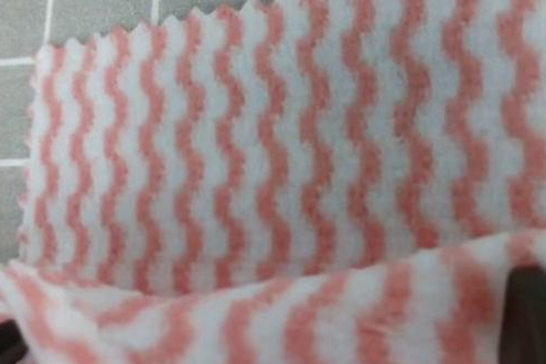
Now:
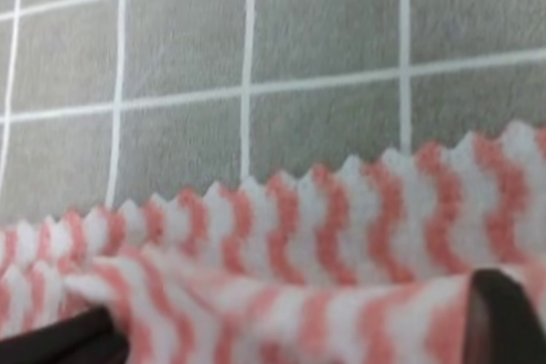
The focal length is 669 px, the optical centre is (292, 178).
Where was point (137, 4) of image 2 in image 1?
out of view
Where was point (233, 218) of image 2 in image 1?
[267, 27]
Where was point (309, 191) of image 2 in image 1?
[339, 1]
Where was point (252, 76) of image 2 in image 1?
out of view
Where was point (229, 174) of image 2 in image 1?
out of view
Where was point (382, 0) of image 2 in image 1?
out of view
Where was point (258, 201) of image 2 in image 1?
[291, 11]
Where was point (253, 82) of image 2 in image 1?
out of view
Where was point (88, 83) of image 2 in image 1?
out of view
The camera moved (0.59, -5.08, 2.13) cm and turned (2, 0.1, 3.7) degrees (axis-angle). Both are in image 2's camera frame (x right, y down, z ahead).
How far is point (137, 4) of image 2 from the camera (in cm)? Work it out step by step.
In image 1: out of view, so can't triangulate
Depth ≈ 22.1 cm
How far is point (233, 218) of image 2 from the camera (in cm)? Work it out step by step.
In image 1: (267, 27)
Lens distortion: small
With the camera's turn undone = (267, 27) rotated by (-2, -0.1, -3.7) degrees = (257, 53)
Shift in y = 53 - 218 = -165 px
Pixels from centre = 53 - 178 = -125 px
Depth = (focal length · move down - pixels from centre · move ahead) / shift = (669 · (-5.08) - (-125) · 2.13) / (-165) = (-3398.52 - (-266.25)) / (-165) = -3132.27 / (-165) = 19.0 cm
